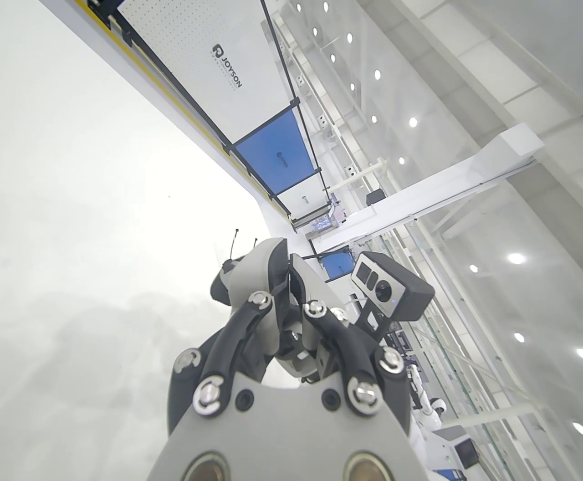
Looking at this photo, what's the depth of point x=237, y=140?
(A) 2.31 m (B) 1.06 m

(A) 2.31 m

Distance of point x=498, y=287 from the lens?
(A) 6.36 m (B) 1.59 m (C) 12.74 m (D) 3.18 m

(D) 3.18 m

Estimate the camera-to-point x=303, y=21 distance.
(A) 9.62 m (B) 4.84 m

(B) 4.84 m

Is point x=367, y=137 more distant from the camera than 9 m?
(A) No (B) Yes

(A) No

